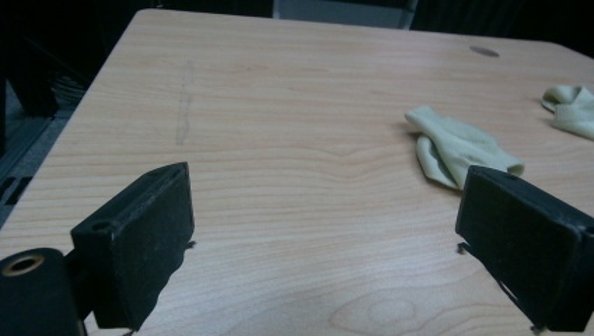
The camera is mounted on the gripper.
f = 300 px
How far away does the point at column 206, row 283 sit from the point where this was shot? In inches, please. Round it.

about 6 in

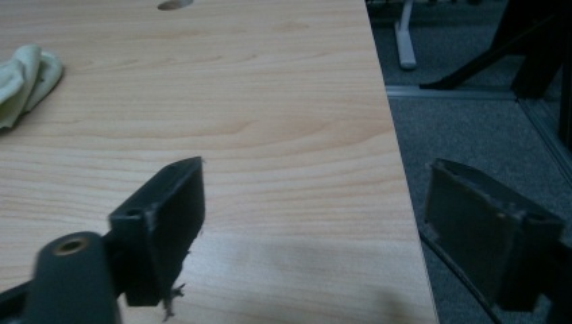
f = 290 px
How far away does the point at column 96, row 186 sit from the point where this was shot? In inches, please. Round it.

about 7 in

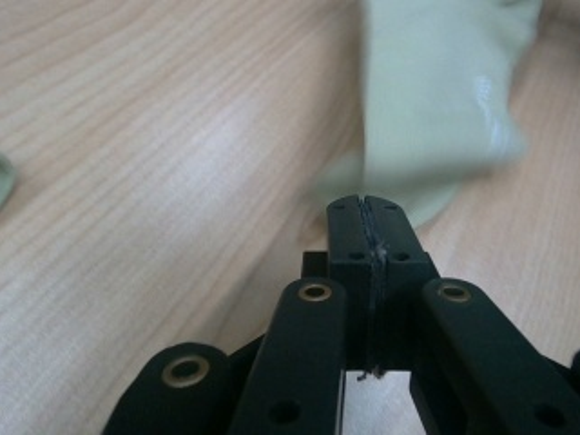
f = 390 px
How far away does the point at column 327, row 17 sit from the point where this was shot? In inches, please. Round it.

about 7 in

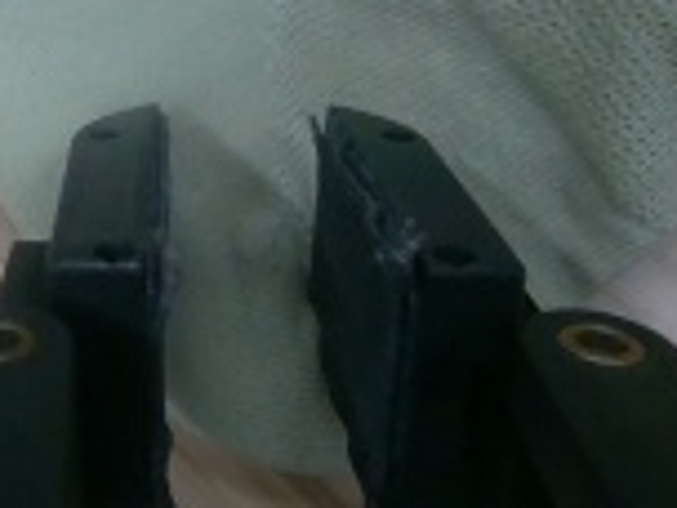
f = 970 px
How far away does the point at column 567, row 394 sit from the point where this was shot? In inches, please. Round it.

about 3 in

